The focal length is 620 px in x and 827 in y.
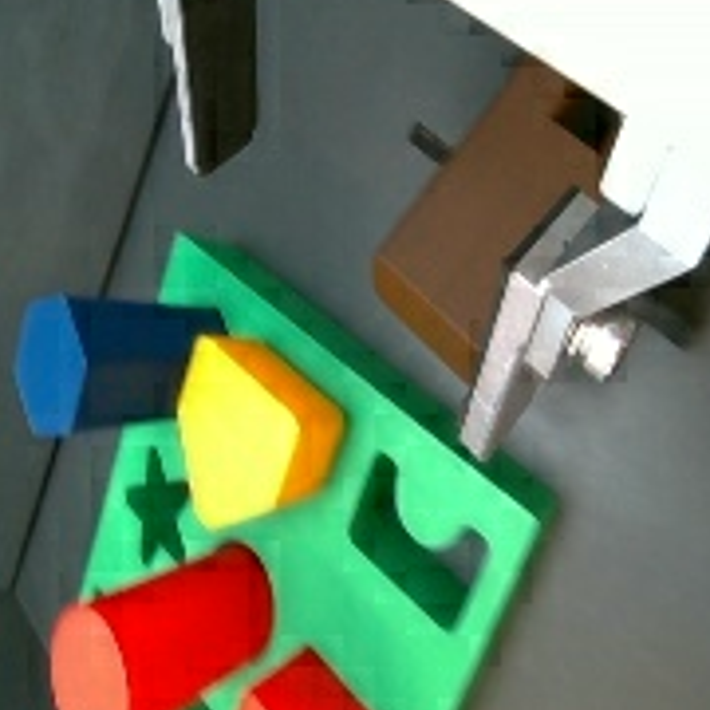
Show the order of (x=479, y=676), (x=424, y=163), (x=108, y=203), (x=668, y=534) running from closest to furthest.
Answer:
(x=668, y=534)
(x=479, y=676)
(x=424, y=163)
(x=108, y=203)

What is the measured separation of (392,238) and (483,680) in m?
0.194

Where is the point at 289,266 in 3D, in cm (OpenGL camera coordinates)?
(-4.0, 4.1, -38.0)

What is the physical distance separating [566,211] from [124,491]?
0.333 m

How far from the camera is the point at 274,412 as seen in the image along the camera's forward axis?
0.263 m

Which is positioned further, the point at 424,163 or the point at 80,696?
the point at 424,163

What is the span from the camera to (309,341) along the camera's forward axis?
1.031ft

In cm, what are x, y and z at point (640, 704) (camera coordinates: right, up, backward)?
(13.1, -12.1, -28.9)

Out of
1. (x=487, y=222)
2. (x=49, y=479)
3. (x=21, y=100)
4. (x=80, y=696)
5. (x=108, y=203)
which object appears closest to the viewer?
(x=487, y=222)

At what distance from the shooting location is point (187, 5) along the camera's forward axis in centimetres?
15.0

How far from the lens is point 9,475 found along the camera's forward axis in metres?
0.478

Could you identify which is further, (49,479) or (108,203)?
(49,479)

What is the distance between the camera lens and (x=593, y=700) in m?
0.299

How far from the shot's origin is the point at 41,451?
0.479 metres

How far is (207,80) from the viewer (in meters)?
0.161

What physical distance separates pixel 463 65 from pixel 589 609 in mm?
213

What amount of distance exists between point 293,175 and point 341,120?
0.039 metres

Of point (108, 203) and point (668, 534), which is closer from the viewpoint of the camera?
point (668, 534)

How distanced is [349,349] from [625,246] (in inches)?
9.28

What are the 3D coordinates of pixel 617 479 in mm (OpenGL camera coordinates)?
(121, -43, -295)

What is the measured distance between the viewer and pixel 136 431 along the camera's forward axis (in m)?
0.373

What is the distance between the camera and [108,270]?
1.467 feet

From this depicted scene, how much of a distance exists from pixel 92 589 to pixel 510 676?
0.265 m
